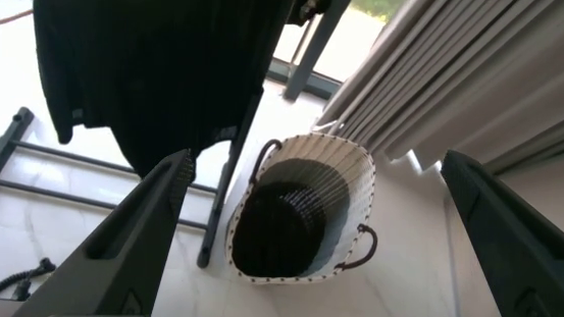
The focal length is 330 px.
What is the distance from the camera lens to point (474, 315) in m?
1.266

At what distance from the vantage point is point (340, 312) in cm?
121.5

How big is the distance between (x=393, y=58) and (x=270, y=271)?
2.761ft

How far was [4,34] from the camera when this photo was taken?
1247 millimetres

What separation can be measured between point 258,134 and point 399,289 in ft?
2.816

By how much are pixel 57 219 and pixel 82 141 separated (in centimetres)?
28.3

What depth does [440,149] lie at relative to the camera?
1.447 metres

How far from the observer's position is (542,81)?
3.493ft

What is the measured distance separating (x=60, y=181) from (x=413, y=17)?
4.139ft

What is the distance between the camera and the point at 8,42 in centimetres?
123.9

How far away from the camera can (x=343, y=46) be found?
1463mm

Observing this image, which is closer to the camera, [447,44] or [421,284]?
[447,44]

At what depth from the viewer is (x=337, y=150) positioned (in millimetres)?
1038

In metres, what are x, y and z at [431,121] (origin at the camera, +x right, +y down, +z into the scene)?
(0.595, -0.145, 1.301)

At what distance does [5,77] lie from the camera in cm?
119.0

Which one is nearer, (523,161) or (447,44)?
(447,44)

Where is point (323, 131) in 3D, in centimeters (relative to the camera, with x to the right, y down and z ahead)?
(18.8, -11.7, 147.8)

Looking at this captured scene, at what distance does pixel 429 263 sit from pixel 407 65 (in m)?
0.845

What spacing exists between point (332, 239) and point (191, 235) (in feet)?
1.623

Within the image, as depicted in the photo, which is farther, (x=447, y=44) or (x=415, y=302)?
(x=415, y=302)

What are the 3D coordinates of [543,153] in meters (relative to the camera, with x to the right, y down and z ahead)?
(1.005, -0.020, 1.241)
